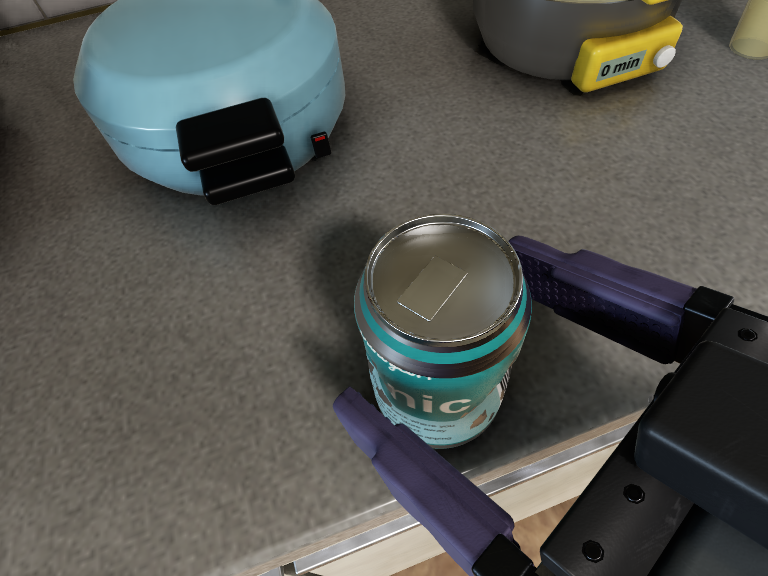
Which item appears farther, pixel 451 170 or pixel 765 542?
pixel 451 170

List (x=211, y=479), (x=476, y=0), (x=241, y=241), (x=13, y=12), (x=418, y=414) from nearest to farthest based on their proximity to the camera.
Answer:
(x=418, y=414) → (x=211, y=479) → (x=241, y=241) → (x=476, y=0) → (x=13, y=12)

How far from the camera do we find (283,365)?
27.6cm

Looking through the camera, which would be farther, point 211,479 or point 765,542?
point 211,479

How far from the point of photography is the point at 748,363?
0.356 ft

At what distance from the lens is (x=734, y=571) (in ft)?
0.326

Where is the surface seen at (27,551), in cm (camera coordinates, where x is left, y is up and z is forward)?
(17.5, -12.9, 23.1)

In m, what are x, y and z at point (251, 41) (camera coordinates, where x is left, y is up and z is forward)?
(0.084, 0.156, 0.298)

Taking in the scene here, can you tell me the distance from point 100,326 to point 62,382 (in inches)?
1.54

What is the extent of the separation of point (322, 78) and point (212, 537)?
0.284 meters

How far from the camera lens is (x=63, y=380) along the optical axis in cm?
28.2

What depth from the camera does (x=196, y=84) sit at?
0.933 feet

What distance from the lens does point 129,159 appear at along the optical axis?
32.9cm

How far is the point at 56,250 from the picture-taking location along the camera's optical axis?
34.1 cm

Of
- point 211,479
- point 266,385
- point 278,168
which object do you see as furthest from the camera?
point 278,168

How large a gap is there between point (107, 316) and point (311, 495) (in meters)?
0.181

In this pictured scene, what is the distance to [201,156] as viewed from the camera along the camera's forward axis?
10.47 inches

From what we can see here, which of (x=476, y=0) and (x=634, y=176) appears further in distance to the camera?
(x=476, y=0)

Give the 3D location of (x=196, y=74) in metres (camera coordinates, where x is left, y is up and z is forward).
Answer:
(0.113, 0.129, 0.284)

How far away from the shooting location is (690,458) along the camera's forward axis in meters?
0.100

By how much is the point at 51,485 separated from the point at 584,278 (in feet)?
0.925

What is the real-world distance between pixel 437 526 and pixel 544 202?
25.4 cm

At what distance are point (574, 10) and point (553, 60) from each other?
4.1cm
